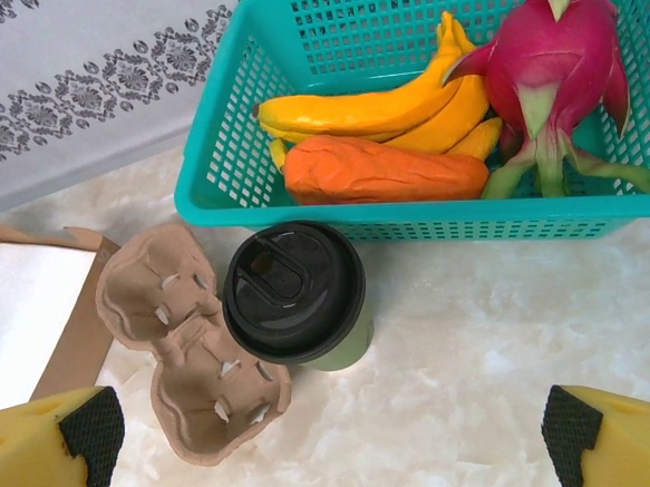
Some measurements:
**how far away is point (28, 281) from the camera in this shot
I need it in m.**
0.464 m.

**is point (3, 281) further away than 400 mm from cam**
Yes.

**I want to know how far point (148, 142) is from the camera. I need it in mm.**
542 mm.

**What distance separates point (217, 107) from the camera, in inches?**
14.5 in.

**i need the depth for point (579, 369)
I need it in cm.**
29.4 cm.

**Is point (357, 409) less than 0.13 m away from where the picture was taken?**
No.

